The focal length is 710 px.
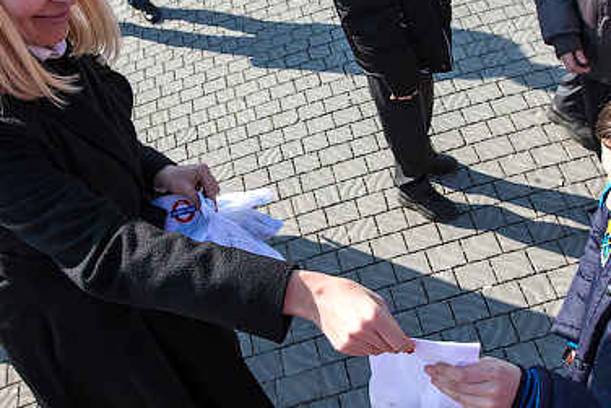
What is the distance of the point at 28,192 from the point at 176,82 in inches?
152

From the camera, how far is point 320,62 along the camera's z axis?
201 inches

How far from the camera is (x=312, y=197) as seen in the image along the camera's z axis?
414 centimetres

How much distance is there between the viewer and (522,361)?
10.2ft

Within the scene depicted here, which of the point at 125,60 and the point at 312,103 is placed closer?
the point at 312,103

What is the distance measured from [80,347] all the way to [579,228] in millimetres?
2481

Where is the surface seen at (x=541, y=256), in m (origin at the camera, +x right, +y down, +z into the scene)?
(1.17, 0.25, 3.49)

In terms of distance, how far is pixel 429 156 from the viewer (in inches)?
146

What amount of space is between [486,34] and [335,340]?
4.01 meters

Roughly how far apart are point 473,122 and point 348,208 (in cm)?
99

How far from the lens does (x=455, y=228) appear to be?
3737mm

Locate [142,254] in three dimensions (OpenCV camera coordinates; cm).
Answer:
(-36, 11, 160)

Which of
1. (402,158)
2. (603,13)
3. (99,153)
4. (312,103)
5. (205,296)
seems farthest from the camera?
(312,103)

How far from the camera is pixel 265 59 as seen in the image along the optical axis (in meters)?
5.31

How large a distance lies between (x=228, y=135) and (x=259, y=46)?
109cm

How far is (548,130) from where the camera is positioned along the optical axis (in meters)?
4.11

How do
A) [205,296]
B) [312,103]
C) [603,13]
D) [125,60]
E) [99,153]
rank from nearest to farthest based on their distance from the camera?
[205,296]
[99,153]
[603,13]
[312,103]
[125,60]

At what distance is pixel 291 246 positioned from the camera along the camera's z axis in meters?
3.91

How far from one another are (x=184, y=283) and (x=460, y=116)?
3.17 metres

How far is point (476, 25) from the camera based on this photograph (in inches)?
199

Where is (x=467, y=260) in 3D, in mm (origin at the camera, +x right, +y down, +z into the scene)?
(813, 278, 3563)

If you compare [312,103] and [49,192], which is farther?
[312,103]
